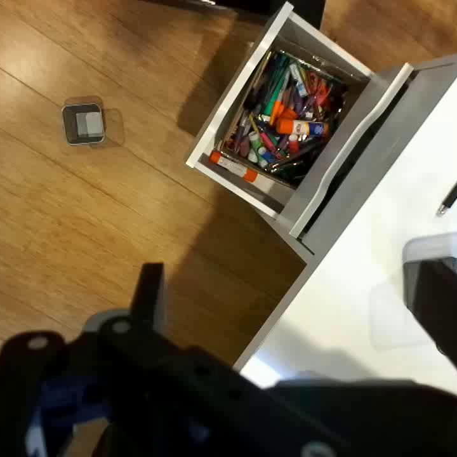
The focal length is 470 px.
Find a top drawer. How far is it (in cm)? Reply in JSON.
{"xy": [287, 204], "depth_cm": 84.5}
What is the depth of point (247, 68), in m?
0.827
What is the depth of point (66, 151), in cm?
127.2
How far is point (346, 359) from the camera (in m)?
0.659
